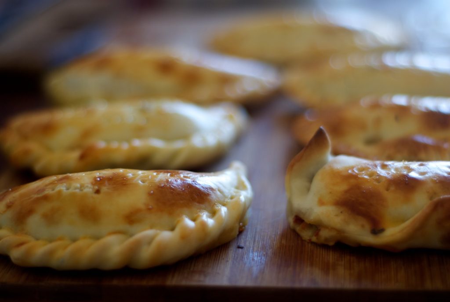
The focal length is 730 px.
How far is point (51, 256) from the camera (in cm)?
27.5
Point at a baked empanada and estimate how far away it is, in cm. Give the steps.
Position in the image: (161, 77)
Edges: (47, 77), (277, 77)
Span in the image = 277 - 47 = 230 px
Actual span ≈ 13.0 cm
Depth = focal length × actual span / span in the image = 730 × 13.0 / 230 = 41.3 cm
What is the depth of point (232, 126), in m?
0.36
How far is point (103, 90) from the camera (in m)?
0.41
